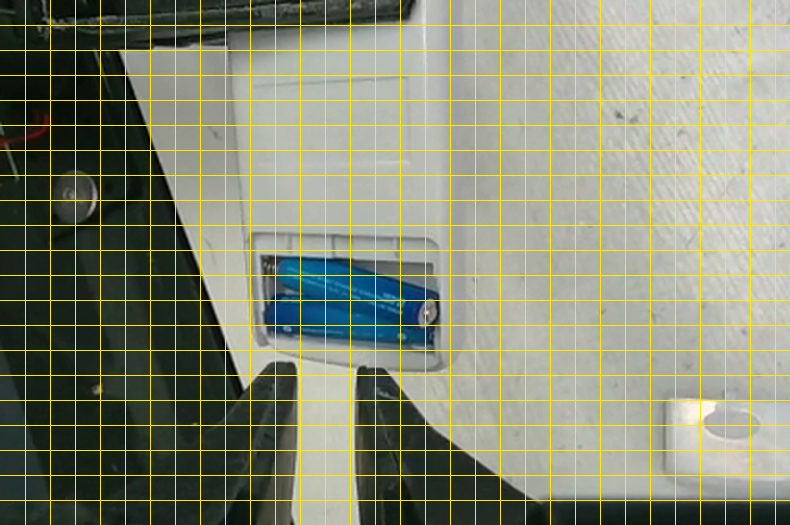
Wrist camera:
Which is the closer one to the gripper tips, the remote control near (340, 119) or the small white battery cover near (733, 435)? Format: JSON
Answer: {"estimate": "remote control"}
